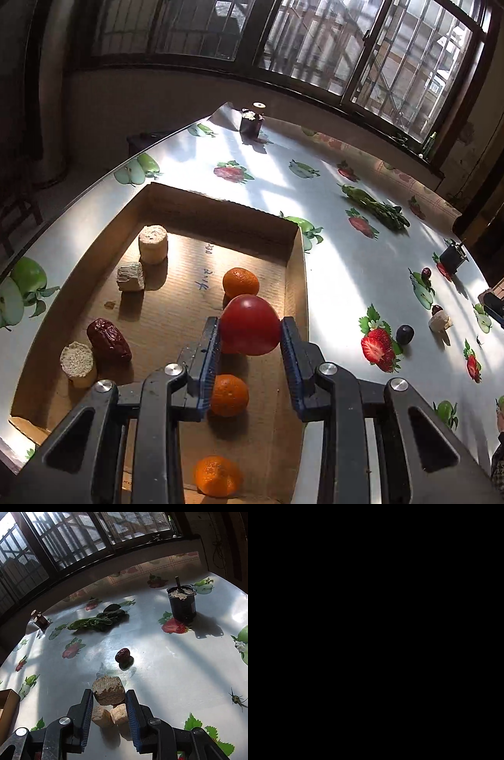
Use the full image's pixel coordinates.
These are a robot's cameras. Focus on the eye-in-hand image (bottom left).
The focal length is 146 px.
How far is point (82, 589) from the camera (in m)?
0.58
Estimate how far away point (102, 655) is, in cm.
31.1
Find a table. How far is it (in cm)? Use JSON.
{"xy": [169, 671], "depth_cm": 21.2}
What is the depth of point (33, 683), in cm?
35.7
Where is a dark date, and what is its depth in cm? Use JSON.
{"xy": [122, 655], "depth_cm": 26.2}
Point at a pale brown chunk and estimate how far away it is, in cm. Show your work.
Location: (108, 690)
Endpoints: (95, 696), (123, 685)
Size in the image = √((123 - 95)² + (696 - 685)²) = 30 px
Physical size ≈ 2.5 cm
Depth = focal length × physical size / size in the image = 146 × 2.5 / 30 = 12.2 cm
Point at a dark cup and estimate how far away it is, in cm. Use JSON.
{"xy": [182, 603], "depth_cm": 24.7}
